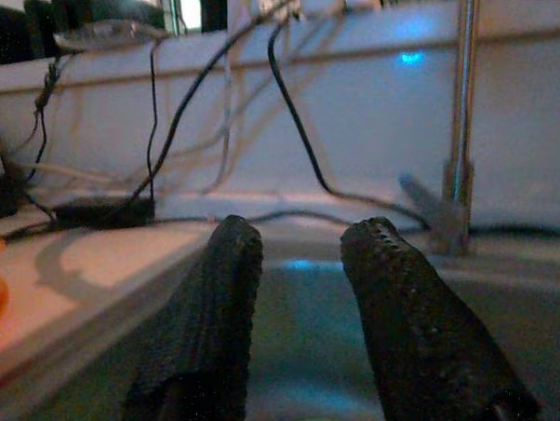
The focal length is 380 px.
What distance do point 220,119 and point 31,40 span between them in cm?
41.8

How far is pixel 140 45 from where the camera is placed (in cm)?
46.4

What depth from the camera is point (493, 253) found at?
35.0cm

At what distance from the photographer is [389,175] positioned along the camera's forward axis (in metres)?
0.42

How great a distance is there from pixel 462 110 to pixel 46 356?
15.20 inches

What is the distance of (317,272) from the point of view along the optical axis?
1.220 ft

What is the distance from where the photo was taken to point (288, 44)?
15.58 inches

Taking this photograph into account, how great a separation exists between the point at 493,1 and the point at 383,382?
1.194ft

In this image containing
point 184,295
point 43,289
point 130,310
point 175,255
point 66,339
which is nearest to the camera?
point 184,295

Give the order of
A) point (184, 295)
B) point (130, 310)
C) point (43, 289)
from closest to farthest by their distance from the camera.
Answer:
point (184, 295) → point (130, 310) → point (43, 289)

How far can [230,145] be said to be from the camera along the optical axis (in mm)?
481

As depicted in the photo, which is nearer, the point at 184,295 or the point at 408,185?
the point at 184,295

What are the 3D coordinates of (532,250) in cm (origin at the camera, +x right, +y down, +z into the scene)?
(24.1, 3.8, 35.1)

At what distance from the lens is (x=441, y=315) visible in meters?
0.06

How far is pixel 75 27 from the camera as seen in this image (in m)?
0.59

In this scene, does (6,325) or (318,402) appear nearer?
(6,325)

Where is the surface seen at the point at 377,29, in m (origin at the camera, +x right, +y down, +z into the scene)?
(0.096, -0.179, 0.362)

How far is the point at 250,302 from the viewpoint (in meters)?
0.08

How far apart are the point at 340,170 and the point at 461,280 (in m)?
0.18

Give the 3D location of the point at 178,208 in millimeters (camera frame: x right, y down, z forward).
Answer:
(-145, -3, 528)

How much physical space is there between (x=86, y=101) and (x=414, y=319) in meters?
0.60

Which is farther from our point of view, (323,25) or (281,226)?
(281,226)

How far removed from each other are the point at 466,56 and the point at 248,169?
0.898 feet
